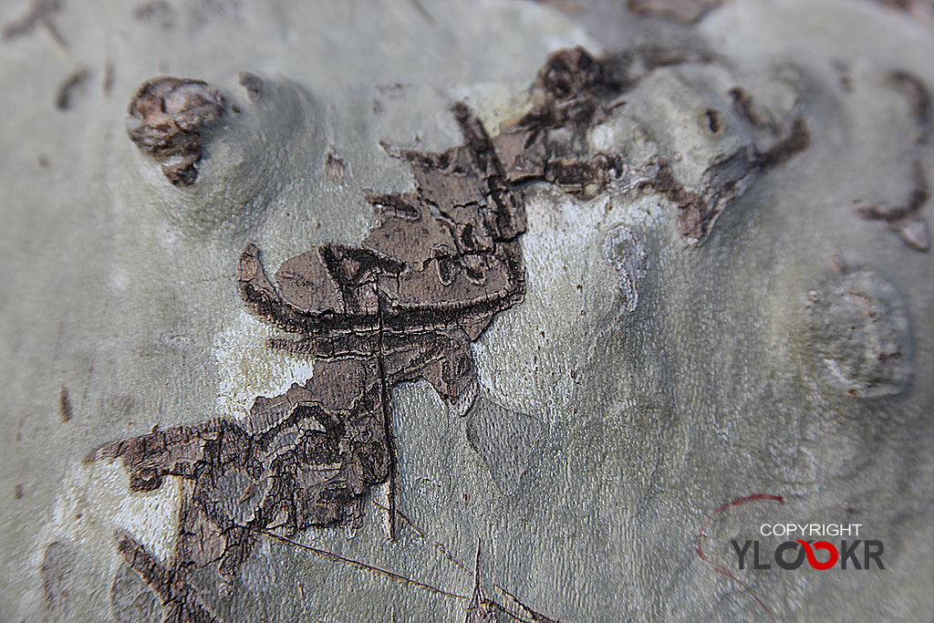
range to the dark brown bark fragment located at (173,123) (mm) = 145
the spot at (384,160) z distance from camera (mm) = 160
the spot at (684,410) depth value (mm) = 155
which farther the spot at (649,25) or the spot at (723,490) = spot at (649,25)
